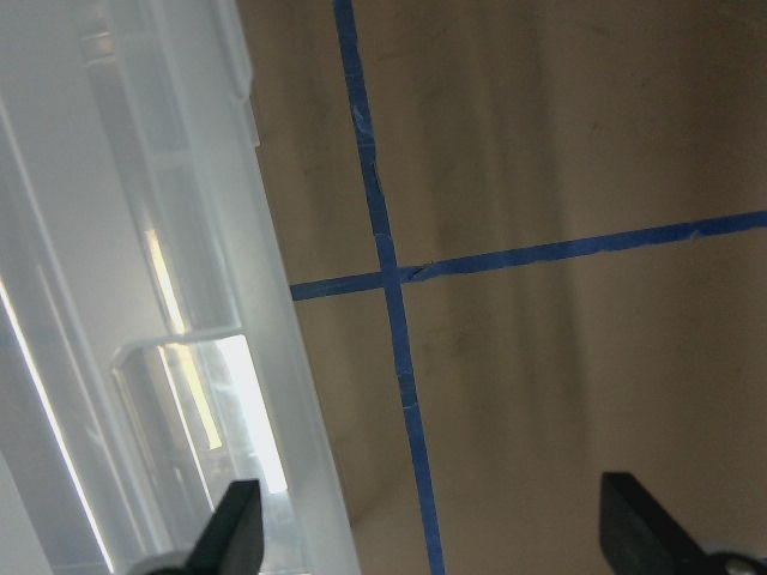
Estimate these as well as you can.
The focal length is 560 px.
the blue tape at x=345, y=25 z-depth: 28.9 cm.
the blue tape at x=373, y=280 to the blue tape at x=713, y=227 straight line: 19.5 cm.
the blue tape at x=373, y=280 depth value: 32.5 cm.
